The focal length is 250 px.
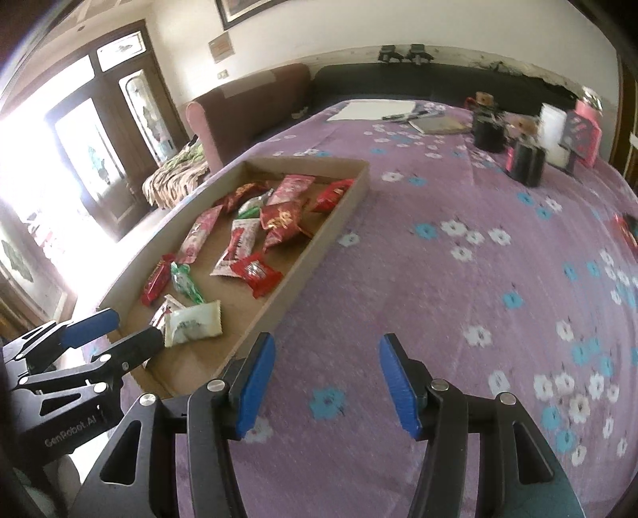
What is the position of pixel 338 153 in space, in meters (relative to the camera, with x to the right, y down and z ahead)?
(0.021, -0.189, 0.352)

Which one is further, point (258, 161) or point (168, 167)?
point (168, 167)

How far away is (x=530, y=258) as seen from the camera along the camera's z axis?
0.169 m

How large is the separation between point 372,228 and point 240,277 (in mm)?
130

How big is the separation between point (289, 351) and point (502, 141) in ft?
1.434

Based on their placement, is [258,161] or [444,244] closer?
[444,244]

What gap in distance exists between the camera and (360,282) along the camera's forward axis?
0.634 feet

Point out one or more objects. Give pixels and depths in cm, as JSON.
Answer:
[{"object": "tray", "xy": [319, 243], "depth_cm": 19.0}]

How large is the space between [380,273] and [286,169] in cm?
20.3

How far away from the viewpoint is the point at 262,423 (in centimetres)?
13.4

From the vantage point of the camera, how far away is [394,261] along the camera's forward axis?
0.200m

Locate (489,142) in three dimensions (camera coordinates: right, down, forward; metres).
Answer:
(0.268, -0.216, 0.291)

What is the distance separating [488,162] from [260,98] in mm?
1407

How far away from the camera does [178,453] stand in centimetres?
11.5

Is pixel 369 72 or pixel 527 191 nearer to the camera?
pixel 527 191

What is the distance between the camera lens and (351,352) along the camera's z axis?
0.517 ft

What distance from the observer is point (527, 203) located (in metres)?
0.211

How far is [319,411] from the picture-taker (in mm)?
134
